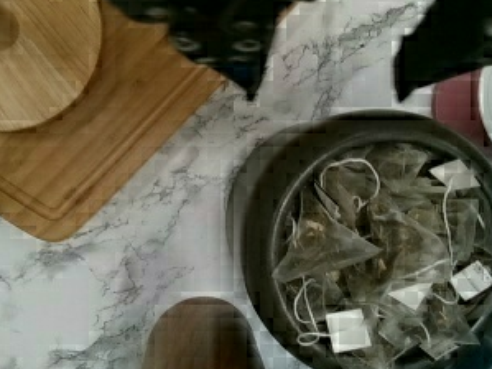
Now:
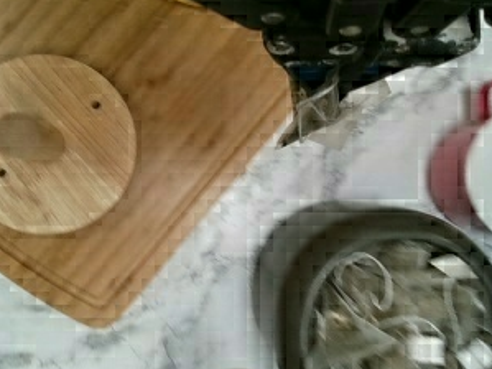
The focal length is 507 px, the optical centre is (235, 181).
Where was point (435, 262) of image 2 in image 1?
[433, 171]
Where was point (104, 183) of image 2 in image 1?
[61, 77]
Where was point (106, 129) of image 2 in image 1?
[66, 14]
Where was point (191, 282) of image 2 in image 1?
[159, 201]
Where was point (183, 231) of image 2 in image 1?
[152, 141]
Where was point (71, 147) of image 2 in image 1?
[25, 33]
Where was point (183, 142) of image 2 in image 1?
[156, 41]
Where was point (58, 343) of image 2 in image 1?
[8, 259]
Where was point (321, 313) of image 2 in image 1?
[297, 222]
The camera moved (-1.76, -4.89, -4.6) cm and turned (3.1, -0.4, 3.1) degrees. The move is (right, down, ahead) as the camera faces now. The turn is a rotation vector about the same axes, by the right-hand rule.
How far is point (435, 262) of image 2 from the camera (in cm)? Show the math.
Match in image 1: (433, 171)
Lens distortion: small
With the camera's turn undone = (433, 171) rotated by (-3.1, 0.4, -3.1) degrees = (437, 188)
Shift in y = 188 - 262 = -74 px
Pixels from centre = 188 - 181 = 7 px
Depth = (focal length * move down - pixels from centre * move ahead) / shift = (507 * (-4.89) - 7 * (-4.6)) / (-74) = (-2479.23 - (-32.2)) / (-74) = -2447.03 / (-74) = 33.1 cm
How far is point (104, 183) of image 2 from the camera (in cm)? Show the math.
Match in image 1: (61, 77)
Lens distortion: small
With the camera's turn undone = (61, 77) rotated by (-3.1, 0.4, -3.1) degrees = (62, 115)
Shift in y = 115 - 183 = -68 px
Pixels from centre = 115 - 181 = -66 px
Depth = (focal length * move down - pixels from centre * move ahead) / shift = (507 * (-4.89) - (-66) * (-4.6)) / (-68) = (-2479.23 - 303.6) / (-68) = -2782.83 / (-68) = 40.9 cm
